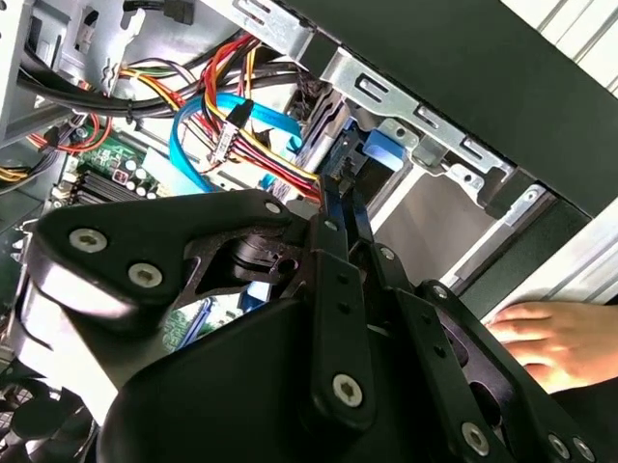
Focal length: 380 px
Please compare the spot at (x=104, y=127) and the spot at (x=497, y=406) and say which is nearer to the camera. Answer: the spot at (x=497, y=406)
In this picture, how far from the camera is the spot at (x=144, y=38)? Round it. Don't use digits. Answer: twenty-seven centimetres
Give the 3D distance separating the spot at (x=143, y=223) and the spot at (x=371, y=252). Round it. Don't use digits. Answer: seven centimetres
